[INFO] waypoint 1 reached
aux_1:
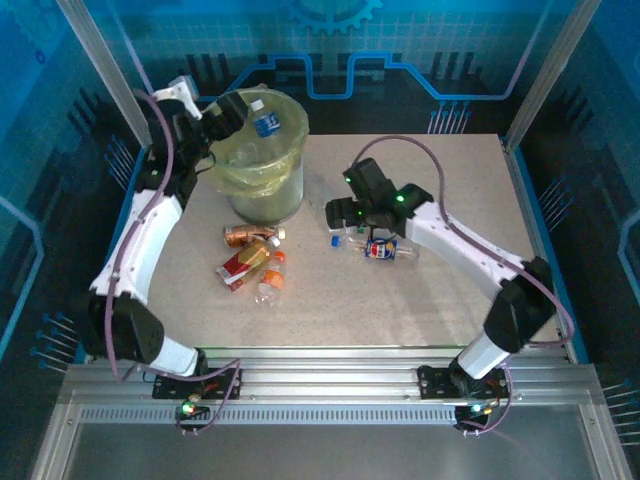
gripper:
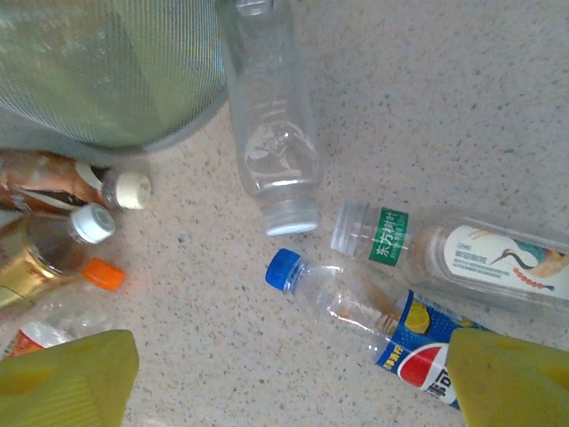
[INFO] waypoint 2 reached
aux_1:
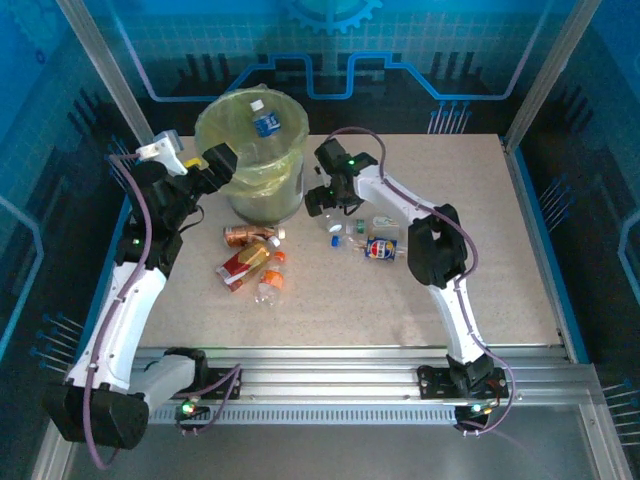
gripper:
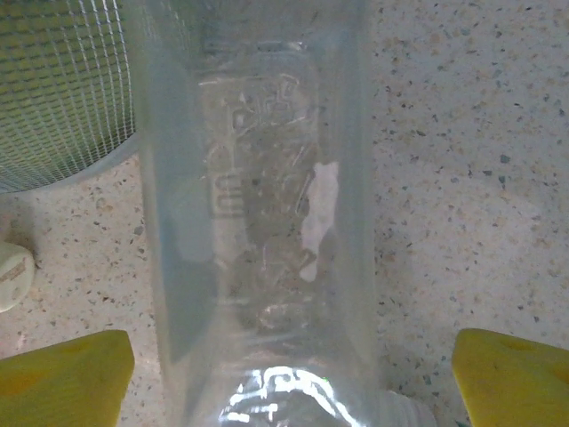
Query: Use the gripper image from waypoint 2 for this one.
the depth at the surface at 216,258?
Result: Roughly 164 mm
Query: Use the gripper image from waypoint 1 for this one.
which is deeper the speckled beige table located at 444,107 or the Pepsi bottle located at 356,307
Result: The speckled beige table
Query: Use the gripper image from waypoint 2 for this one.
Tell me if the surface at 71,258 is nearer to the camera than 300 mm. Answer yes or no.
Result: Yes
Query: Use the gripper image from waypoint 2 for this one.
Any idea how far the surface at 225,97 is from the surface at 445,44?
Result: Roughly 100 mm
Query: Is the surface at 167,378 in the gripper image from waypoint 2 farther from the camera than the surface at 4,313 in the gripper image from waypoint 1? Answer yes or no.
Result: No
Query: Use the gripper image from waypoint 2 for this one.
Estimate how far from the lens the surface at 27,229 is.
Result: Roughly 175 mm
